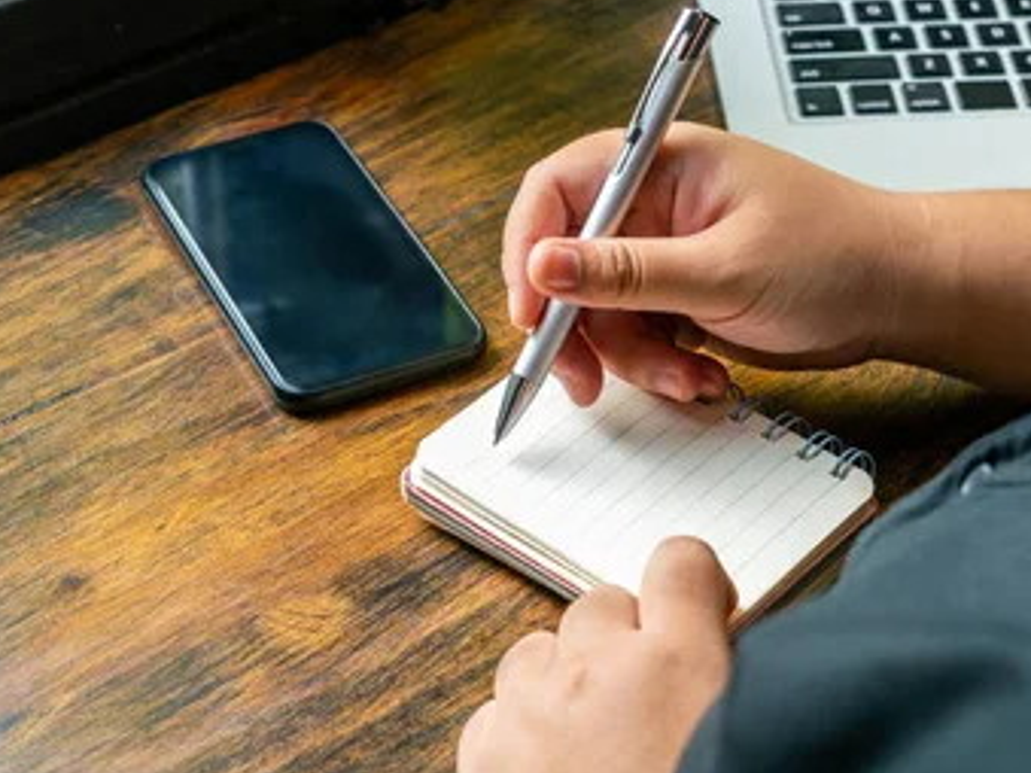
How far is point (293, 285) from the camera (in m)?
0.951
